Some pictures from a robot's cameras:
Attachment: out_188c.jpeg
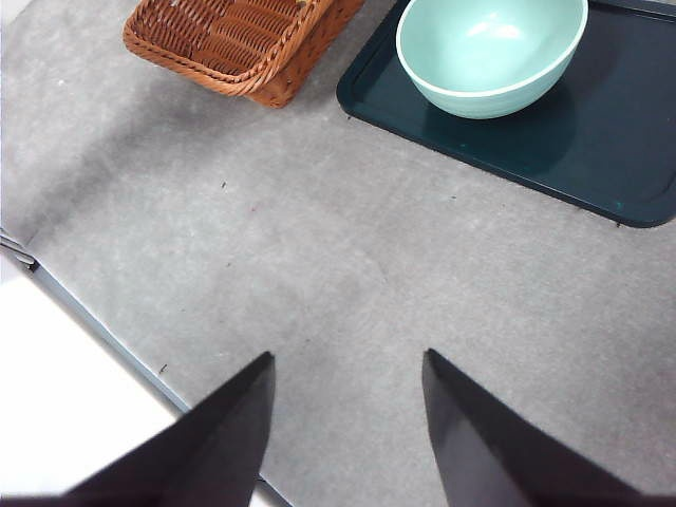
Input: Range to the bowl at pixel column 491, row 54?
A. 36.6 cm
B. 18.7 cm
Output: A. 36.6 cm
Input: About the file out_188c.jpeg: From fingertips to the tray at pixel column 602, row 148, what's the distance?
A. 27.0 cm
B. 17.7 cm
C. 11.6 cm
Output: A. 27.0 cm
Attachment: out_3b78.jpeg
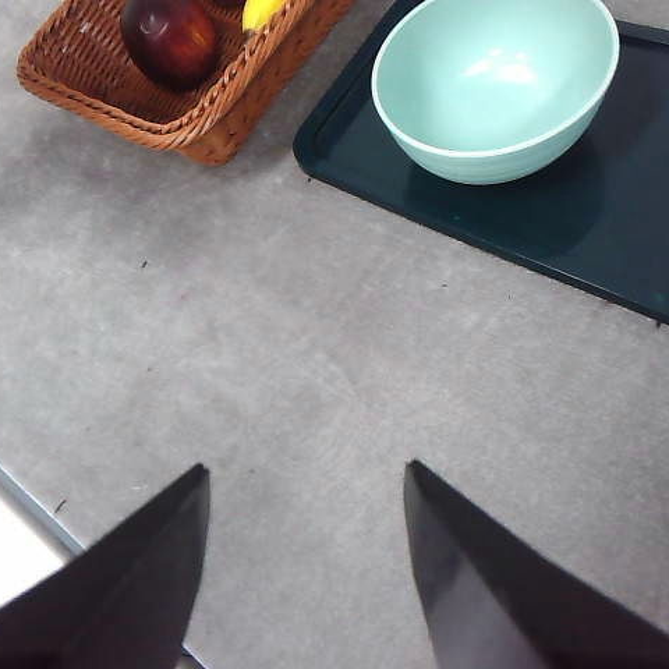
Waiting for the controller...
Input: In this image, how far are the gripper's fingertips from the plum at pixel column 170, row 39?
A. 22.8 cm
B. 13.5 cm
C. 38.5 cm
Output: C. 38.5 cm
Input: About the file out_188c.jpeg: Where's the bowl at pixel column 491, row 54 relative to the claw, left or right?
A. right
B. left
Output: A. right
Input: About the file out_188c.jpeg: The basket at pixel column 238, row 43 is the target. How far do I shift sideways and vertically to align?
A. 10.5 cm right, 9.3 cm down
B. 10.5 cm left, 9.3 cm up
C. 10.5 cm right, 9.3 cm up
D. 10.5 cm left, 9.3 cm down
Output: B. 10.5 cm left, 9.3 cm up
